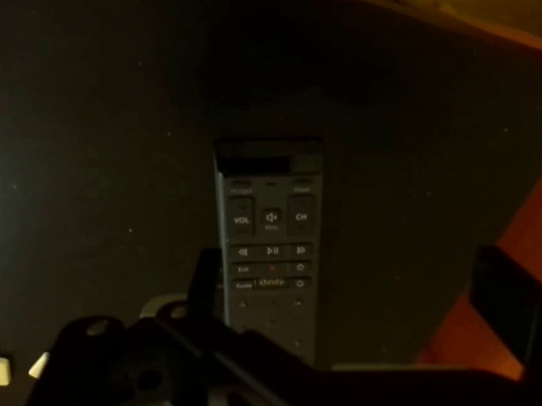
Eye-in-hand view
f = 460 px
The camera is separated from the Xfinity remote near (270, 241) by 20.5 centimeters.
The distance from the camera to the spot at (143, 174) is 20.5 centimeters.
The camera sees the spot at (54, 143) at a depth of 19.3 centimeters.
The spot at (326, 313) has a depth from the camera of 26.2 centimeters.
Comparing the spot at (185, 30) with the spot at (505, 221), the object at greater depth is the spot at (505, 221).
Judging by eye, the spot at (18, 358) is 26.0 centimeters from the camera.
In this image, the depth of the spot at (115, 88) is roughly 18.3 centimeters.
